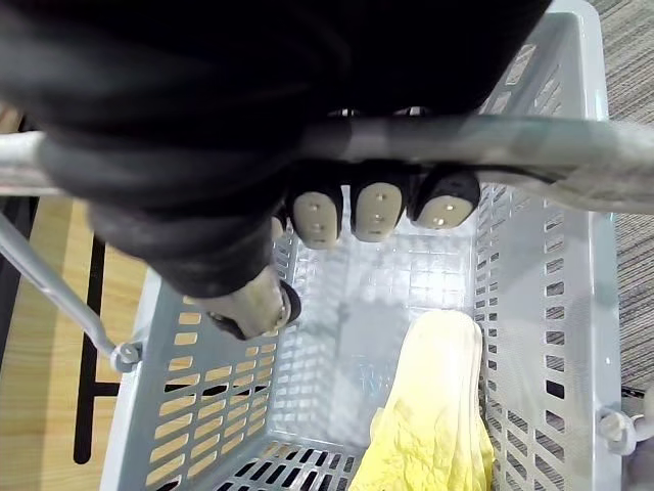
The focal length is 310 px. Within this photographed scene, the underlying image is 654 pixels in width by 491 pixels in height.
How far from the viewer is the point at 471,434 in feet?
0.762

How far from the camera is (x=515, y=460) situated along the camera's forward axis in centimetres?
19.7

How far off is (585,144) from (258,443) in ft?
1.111

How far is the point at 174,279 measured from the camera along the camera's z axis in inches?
2.75

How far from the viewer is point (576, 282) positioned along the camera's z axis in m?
0.145

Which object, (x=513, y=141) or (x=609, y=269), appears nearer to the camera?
(x=513, y=141)

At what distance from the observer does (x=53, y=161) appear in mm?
51

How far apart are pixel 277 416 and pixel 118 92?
1.139 feet

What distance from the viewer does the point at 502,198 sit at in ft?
0.823

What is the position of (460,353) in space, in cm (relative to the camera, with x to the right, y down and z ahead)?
(11.8, 8.0, 25.9)

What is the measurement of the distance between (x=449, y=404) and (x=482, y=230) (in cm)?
15.9

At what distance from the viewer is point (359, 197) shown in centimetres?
8.3

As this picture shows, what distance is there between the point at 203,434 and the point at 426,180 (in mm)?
246

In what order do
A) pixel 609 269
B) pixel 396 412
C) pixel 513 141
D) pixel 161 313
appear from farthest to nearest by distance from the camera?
pixel 396 412
pixel 161 313
pixel 609 269
pixel 513 141

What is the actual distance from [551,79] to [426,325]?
0.198 m

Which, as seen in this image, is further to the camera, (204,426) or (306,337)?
(306,337)

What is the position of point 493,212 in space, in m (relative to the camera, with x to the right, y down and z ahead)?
(0.153, -0.039, 0.272)

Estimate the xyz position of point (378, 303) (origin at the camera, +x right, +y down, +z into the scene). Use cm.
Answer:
(6.3, 4.9, 33.0)

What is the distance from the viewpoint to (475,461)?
0.739ft

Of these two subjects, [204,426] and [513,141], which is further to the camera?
[204,426]

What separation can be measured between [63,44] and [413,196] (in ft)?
0.253

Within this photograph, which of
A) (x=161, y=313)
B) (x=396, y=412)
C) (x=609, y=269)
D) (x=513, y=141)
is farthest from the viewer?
(x=396, y=412)

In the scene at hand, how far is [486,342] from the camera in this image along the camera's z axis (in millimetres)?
257
